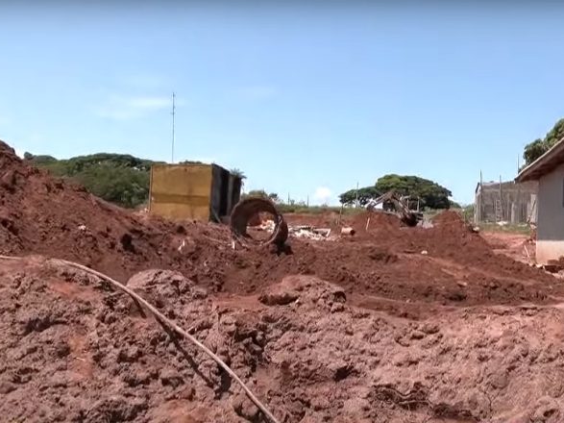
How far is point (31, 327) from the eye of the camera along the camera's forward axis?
6468mm

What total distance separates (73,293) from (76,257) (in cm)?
228

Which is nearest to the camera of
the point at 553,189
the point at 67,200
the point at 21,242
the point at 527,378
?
the point at 527,378

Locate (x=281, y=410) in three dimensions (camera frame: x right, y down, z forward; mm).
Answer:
(-9, 1897, 6758)

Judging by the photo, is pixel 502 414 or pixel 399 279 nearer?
pixel 502 414

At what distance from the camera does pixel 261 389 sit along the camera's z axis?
6964 mm

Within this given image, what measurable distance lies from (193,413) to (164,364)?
1.86 ft

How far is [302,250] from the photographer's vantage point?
14.6m

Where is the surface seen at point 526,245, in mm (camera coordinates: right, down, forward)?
(8407, 1175, 24486)

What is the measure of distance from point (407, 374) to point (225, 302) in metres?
2.45

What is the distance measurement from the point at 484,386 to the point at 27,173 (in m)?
7.28

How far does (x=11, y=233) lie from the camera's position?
8915mm

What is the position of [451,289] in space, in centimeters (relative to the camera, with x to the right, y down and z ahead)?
(273, 127, 1149)

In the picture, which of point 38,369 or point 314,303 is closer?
point 38,369

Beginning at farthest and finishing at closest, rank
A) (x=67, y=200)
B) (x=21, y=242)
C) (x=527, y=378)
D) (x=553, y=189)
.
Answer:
(x=553, y=189) → (x=67, y=200) → (x=21, y=242) → (x=527, y=378)

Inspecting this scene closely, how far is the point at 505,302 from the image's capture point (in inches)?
431

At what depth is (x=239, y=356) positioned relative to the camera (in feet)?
23.4

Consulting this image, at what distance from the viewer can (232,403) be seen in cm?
658

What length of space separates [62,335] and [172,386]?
1108 millimetres

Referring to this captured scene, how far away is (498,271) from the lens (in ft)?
52.0

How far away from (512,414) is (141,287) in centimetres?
400

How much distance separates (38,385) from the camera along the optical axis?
238 inches

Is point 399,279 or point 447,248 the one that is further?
point 447,248
